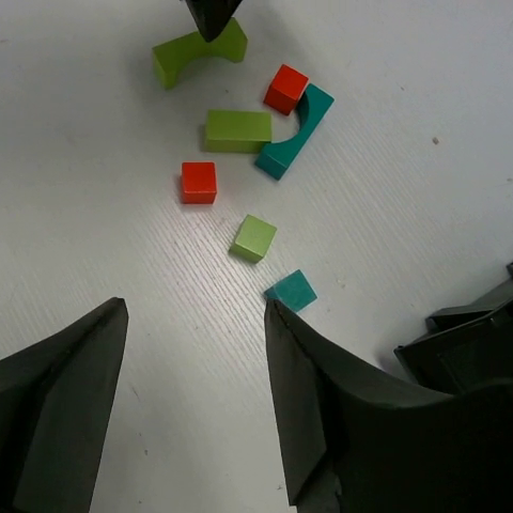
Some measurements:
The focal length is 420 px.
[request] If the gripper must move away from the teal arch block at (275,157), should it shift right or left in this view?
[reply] left
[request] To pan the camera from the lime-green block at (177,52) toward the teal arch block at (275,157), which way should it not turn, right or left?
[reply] left
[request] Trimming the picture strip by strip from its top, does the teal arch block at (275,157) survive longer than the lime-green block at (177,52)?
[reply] yes
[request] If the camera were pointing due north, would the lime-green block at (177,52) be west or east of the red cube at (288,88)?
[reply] west
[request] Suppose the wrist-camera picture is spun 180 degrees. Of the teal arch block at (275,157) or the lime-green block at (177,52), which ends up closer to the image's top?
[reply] the teal arch block
